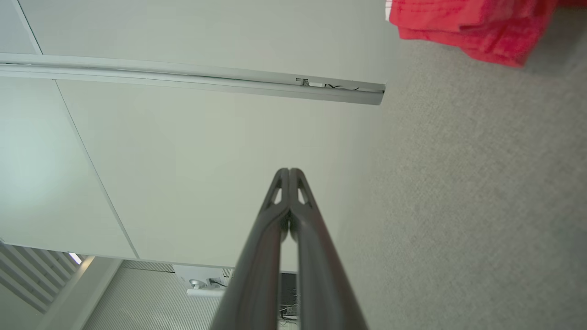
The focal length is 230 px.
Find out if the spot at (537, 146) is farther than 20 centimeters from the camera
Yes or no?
No
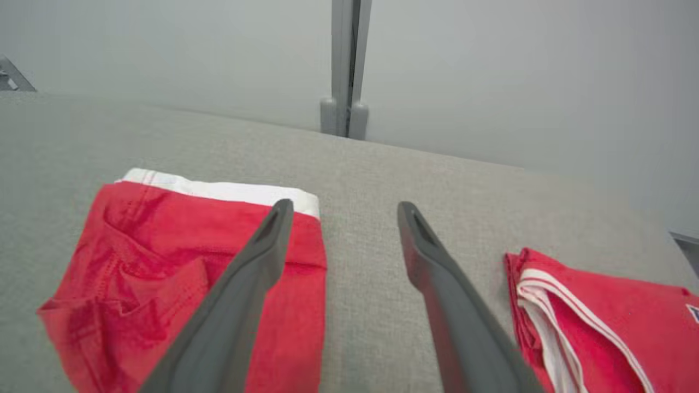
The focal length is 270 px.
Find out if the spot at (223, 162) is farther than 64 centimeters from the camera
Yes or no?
No
